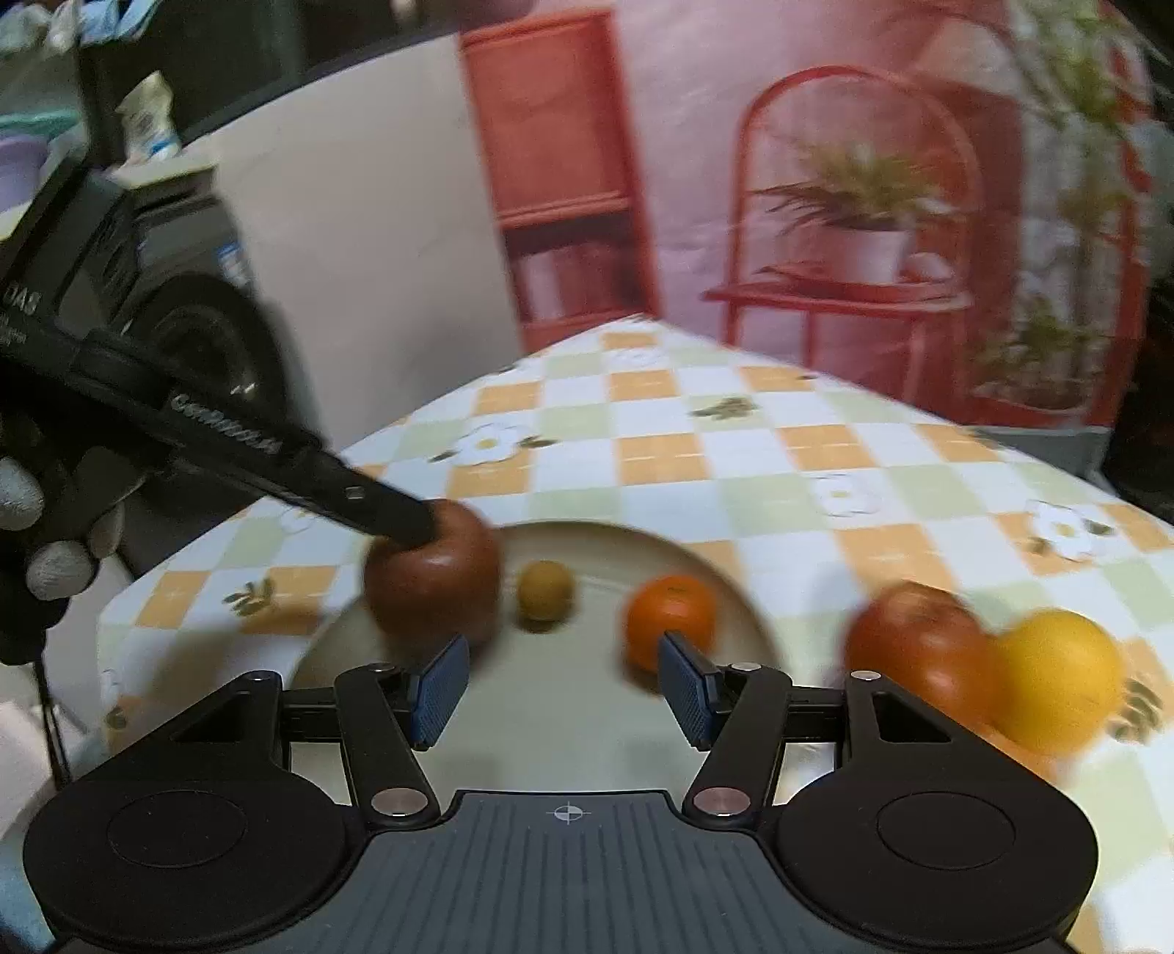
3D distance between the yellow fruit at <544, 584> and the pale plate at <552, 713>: 56 millimetres
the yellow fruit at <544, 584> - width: 25 millimetres
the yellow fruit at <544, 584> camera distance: 234 millimetres
